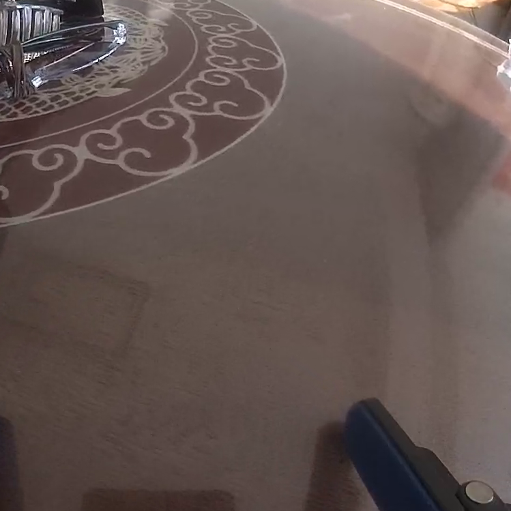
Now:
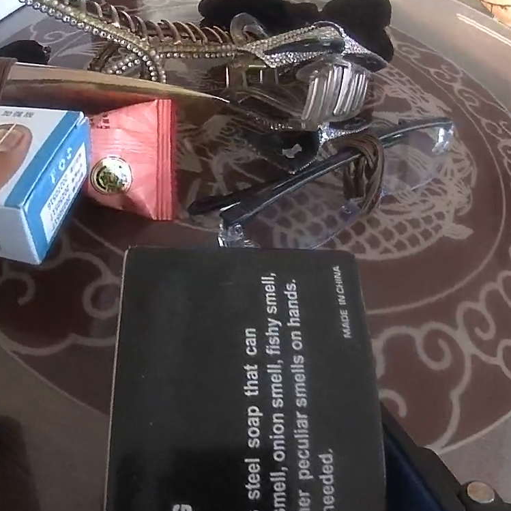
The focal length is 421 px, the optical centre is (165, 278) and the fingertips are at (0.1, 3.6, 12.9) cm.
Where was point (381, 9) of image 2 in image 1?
out of view
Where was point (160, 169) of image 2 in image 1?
out of view
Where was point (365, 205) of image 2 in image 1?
[15, 87]
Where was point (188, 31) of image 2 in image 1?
out of view
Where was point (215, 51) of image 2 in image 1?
out of view
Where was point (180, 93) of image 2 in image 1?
out of view
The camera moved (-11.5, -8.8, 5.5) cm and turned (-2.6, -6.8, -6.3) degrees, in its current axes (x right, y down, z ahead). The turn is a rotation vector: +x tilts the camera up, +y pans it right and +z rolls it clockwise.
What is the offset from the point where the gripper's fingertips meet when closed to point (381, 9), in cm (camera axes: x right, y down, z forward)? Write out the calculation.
In image 1: out of view, so can't triangulate
Depth by eye: about 16.0 cm
Right of the camera: about 11.0 cm
Down from the camera: about -13.7 cm
Offset = (right, down, depth) - fingertips = (11.0, -13.7, 16.0) - (0.1, 3.6, 12.9) = (10.9, -17.3, 3.1) cm
Would closing now pinch that exact spot? no
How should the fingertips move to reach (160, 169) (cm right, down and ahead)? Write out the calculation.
In image 1: out of view, so can't triangulate
Depth by eye: about 14.5 cm
Right of the camera = (x - centre x) * depth / focal length = (160 - 165) * 14.5 / 421 = -0.2 cm
Down from the camera = (y - centre y) * depth / focal length = (169 - 278) * 14.5 / 421 = -3.8 cm
Offset = (right, down, depth) - fingertips = (-0.2, -3.8, 14.5) - (0.1, 3.6, 12.9) = (-0.3, -7.4, 1.6) cm
Would closing now pinch that exact spot? no
